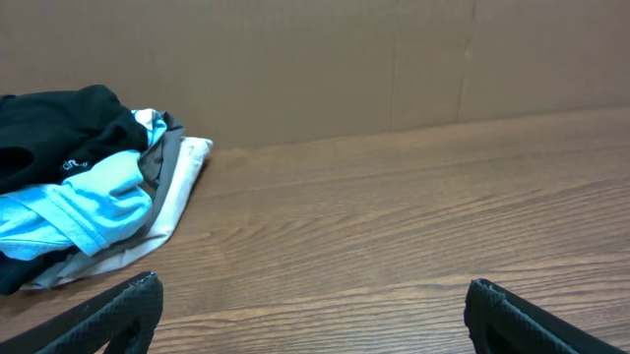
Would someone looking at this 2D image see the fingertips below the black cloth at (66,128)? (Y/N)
Y
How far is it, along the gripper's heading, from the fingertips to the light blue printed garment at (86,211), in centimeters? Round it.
19 cm
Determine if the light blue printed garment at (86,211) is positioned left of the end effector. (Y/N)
Y
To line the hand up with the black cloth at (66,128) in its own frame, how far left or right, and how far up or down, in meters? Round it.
0.27 m to the left and 0.03 m down
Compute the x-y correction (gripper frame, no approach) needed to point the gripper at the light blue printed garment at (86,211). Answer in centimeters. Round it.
22 cm to the left and 9 cm down
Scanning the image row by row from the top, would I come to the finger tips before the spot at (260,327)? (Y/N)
Y
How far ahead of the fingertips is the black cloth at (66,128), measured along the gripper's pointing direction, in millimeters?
256 mm
